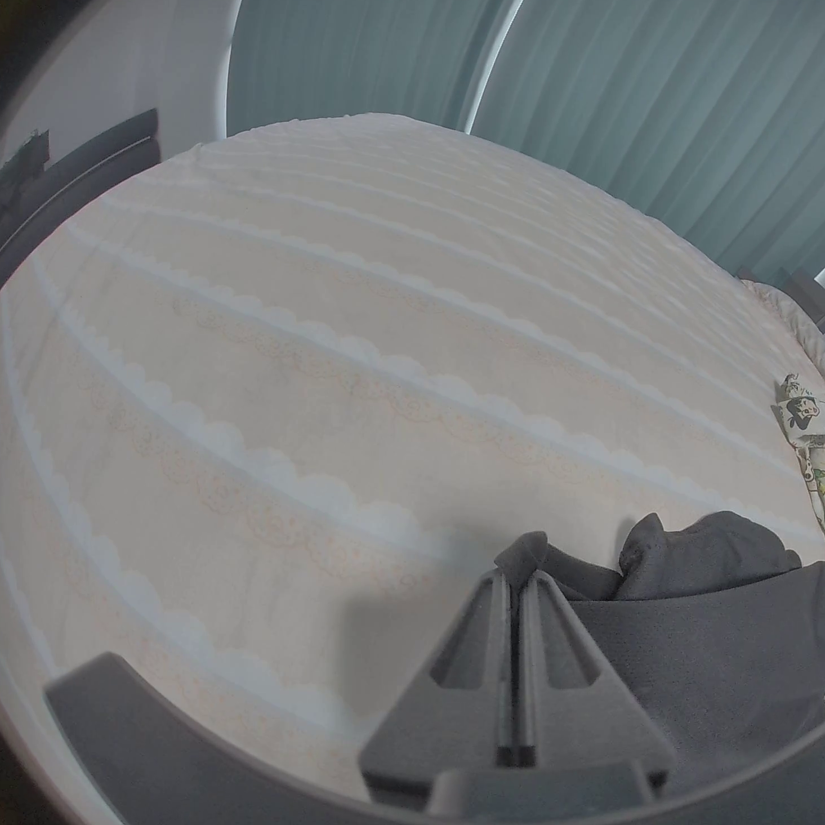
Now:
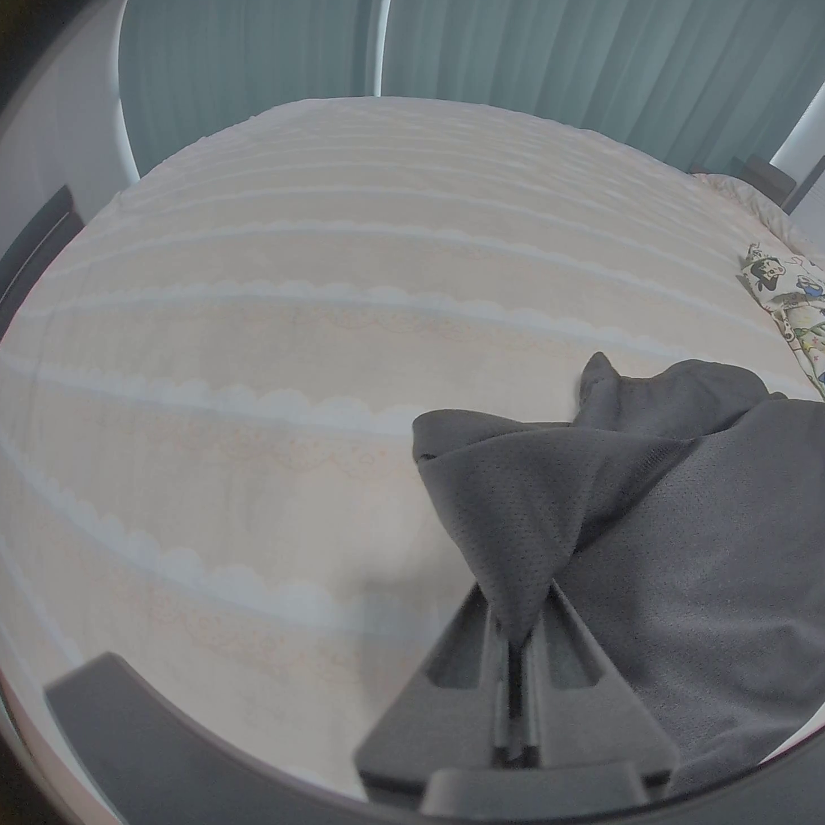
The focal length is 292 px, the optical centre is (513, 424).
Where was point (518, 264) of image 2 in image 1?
[584, 378]
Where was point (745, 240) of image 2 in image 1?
[782, 363]
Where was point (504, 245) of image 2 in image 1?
[574, 352]
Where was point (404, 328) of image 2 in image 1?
[466, 435]
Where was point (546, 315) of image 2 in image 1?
[603, 446]
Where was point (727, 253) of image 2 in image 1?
[766, 379]
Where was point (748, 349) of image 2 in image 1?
[771, 493]
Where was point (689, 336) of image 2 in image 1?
[723, 479]
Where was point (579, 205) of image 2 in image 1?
[644, 313]
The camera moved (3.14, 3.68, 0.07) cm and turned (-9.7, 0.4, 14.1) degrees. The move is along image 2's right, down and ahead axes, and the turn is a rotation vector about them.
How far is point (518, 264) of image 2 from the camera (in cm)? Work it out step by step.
Match in image 1: (584, 378)
Lens distortion: too large to triangulate
Depth by eye: about 19.1 cm
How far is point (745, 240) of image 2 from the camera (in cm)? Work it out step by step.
Match in image 1: (782, 363)
Lens distortion: too large to triangulate
Depth by eye: about 45.1 cm
